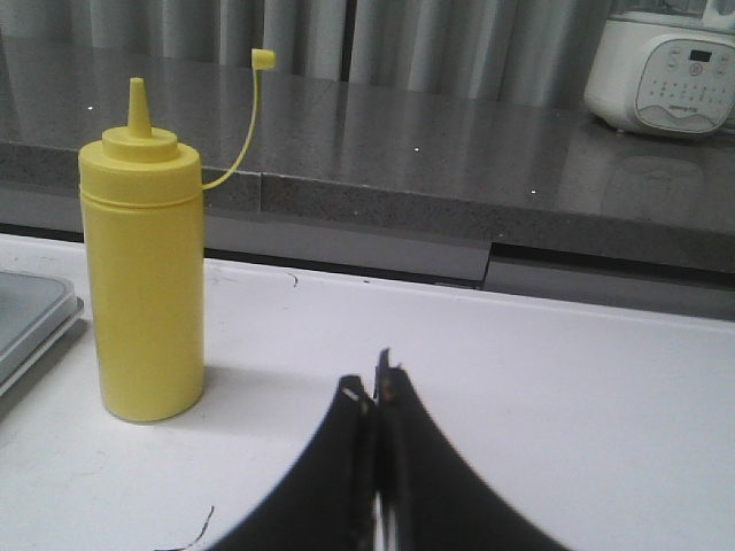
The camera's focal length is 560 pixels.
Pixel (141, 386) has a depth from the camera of 13 inches.
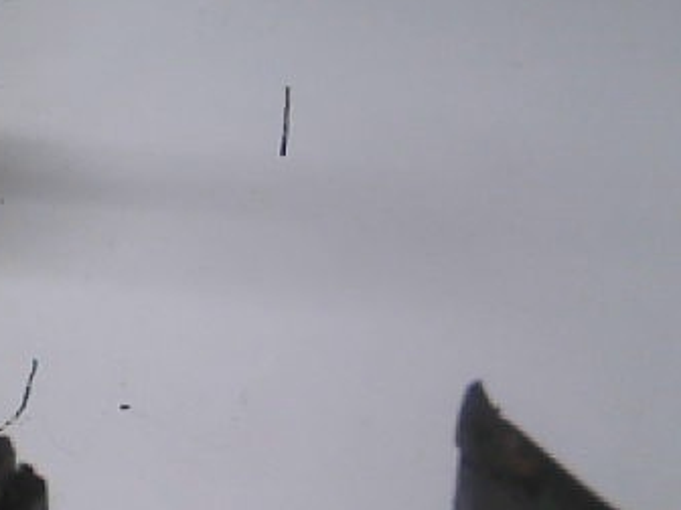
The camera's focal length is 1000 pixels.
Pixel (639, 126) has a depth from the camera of 18 inches.
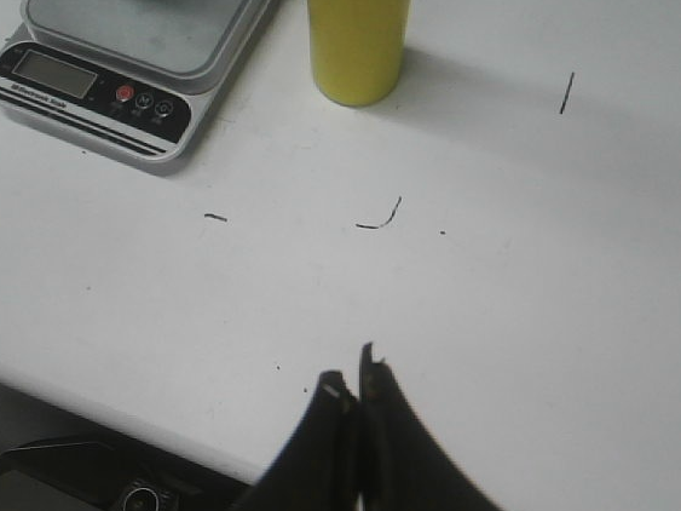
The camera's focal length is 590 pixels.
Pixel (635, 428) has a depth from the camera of 14 inches.
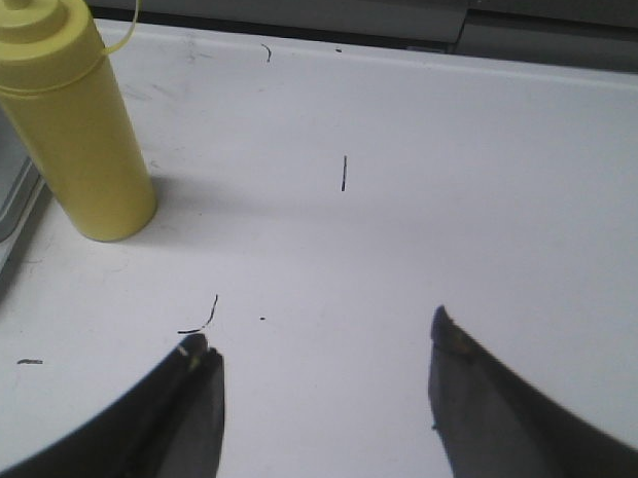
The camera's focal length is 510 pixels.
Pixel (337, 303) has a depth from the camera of 14 inches.
